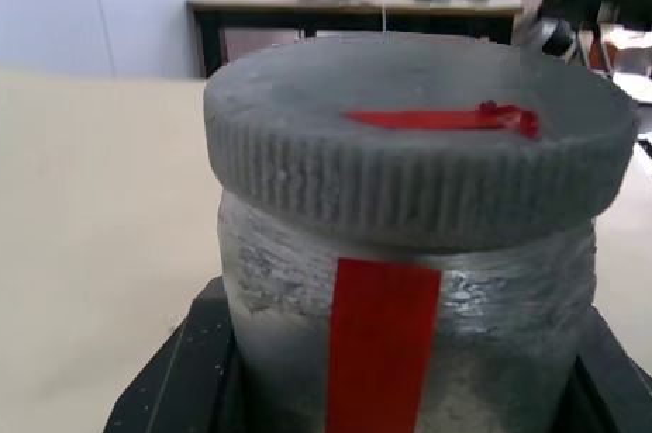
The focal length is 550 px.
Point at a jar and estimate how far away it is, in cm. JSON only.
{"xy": [395, 388], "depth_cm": 5.7}
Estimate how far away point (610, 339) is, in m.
0.068
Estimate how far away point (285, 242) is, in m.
0.056
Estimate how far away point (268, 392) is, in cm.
6.4
